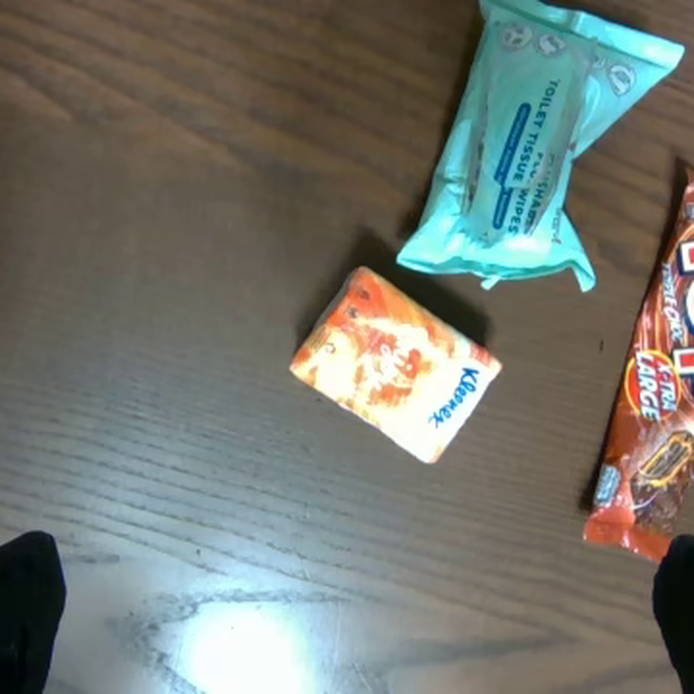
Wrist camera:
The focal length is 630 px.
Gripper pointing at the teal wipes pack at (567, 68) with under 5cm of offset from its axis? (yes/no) No.
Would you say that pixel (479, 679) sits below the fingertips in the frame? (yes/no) Yes.
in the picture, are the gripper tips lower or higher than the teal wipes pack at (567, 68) In the picture, the gripper tips appear lower than the teal wipes pack at (567, 68).
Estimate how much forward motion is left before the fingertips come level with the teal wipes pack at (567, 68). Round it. The teal wipes pack at (567, 68) is 8in ahead.
